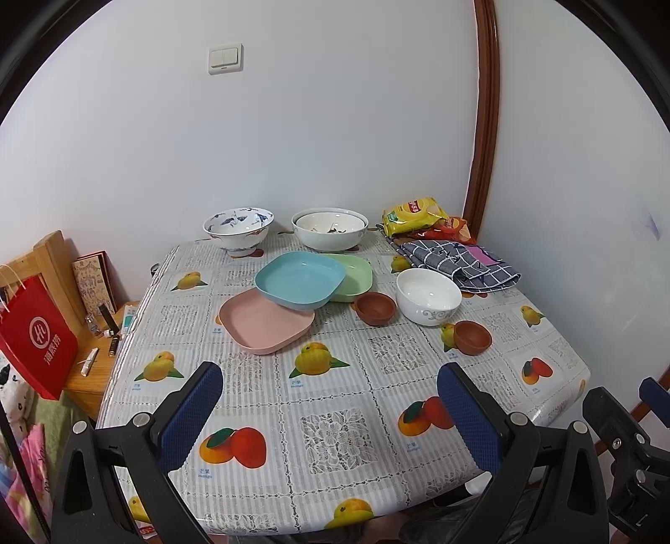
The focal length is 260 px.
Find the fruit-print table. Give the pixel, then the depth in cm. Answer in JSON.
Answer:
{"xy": [335, 427], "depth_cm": 27.8}

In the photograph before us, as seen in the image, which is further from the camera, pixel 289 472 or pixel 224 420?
pixel 224 420

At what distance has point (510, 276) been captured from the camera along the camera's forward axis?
1.653 ft

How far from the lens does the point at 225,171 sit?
0.597m

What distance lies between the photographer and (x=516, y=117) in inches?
19.51

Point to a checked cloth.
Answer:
(459, 263)

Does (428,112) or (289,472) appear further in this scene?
(428,112)

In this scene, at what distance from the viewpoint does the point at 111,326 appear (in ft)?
1.803

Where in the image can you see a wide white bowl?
(330, 228)

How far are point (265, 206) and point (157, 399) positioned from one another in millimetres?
563

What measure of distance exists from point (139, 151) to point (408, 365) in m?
0.823

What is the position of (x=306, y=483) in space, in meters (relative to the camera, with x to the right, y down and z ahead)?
(-0.026, 0.205, 0.219)

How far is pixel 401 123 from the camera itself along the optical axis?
2.016 ft

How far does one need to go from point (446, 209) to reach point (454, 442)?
0.769 m

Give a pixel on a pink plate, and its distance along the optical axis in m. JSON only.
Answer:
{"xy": [266, 324], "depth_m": 0.412}

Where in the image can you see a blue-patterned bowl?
(238, 228)

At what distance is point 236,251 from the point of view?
582 mm

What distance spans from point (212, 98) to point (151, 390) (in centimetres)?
66.3

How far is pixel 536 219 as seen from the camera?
547 mm

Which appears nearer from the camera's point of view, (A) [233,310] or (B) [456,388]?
(B) [456,388]

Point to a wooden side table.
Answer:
(99, 356)

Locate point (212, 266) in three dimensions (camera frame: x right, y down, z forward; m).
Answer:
(-0.277, -0.058, 0.559)

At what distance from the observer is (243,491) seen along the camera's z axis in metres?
0.202
